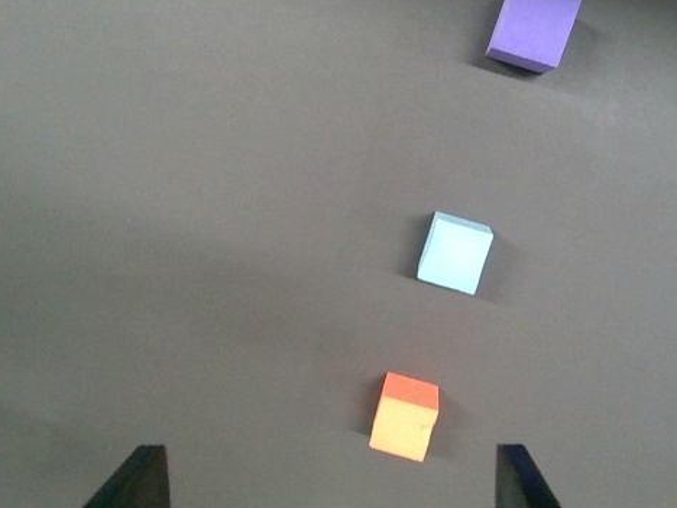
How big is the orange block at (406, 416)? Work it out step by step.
True span ~ 8.3 cm
Opposite edges: (396, 454), (416, 380)
Apparent span = sqrt((416 - 396)**2 + (454 - 380)**2) = 77 px
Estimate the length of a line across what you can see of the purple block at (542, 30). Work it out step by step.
True span ~ 6.3 cm
Opposite edges: (499, 15), (567, 39)
Apparent span = sqrt((567 - 499)**2 + (39 - 15)**2) = 72 px
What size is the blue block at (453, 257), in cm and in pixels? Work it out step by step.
True span ~ 6.7 cm
Opposite edges: (445, 286), (465, 219)
Apparent span = sqrt((465 - 445)**2 + (286 - 219)**2) = 70 px
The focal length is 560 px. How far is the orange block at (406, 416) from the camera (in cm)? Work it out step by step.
Depth = focal length * true span / apparent span = 560 * 8.3 / 77 = 60.4 cm
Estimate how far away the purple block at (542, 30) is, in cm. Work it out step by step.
Depth = focal length * true span / apparent span = 560 * 6.3 / 72 = 49.0 cm
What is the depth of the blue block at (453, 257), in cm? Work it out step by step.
Depth = focal length * true span / apparent span = 560 * 6.7 / 70 = 53.6 cm
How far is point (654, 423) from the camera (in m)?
0.61
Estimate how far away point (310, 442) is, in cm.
67.3
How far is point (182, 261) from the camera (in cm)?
64.2
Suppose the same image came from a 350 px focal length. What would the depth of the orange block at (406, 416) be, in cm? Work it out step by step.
Depth = focal length * true span / apparent span = 350 * 8.3 / 77 = 37.7 cm
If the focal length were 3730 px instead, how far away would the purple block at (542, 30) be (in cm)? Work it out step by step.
Depth = focal length * true span / apparent span = 3730 * 6.3 / 72 = 326.4 cm
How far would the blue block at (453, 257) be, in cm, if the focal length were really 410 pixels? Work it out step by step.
Depth = focal length * true span / apparent span = 410 * 6.7 / 70 = 39.2 cm
